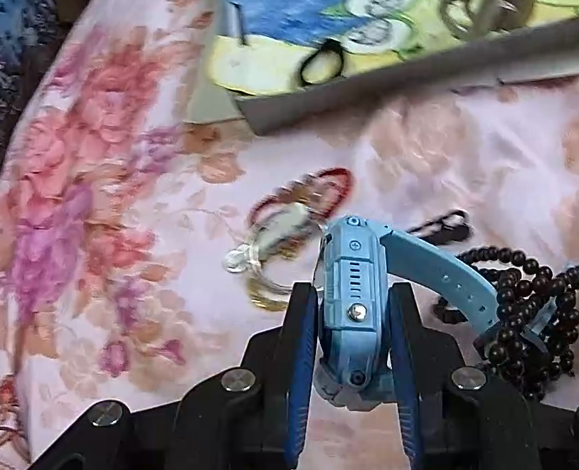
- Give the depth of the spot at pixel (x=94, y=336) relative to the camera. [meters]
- 0.237 m.
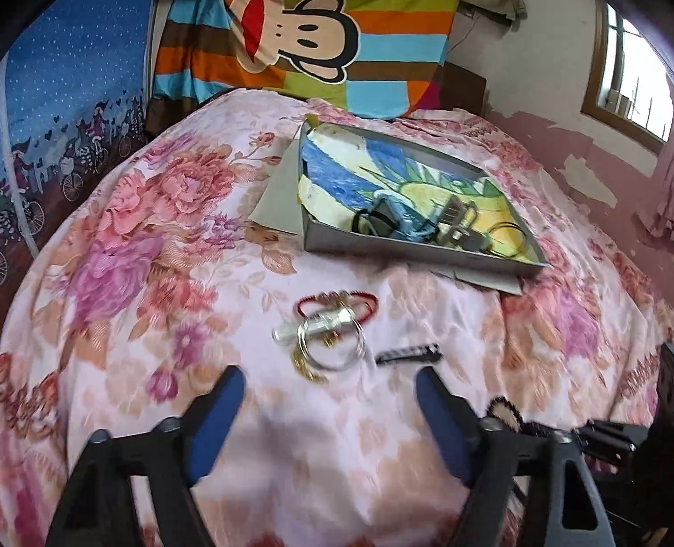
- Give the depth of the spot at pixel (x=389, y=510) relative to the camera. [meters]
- 0.099 m.
